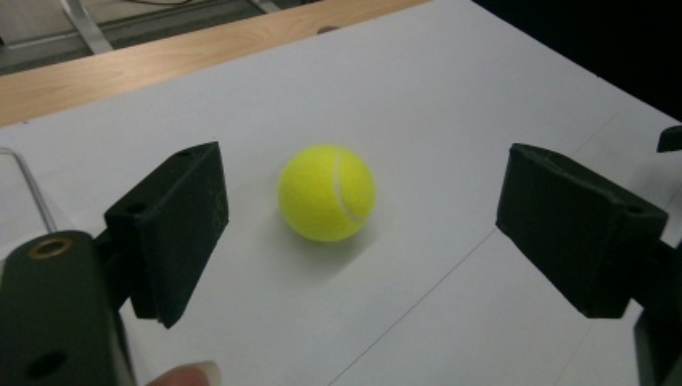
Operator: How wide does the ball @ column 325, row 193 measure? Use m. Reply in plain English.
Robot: The real-world width of the ball @ column 325, row 193 is close to 0.063 meters.
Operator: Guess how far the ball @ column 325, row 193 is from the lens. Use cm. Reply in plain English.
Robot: The ball @ column 325, row 193 appears at a camera distance of 21.1 centimeters.
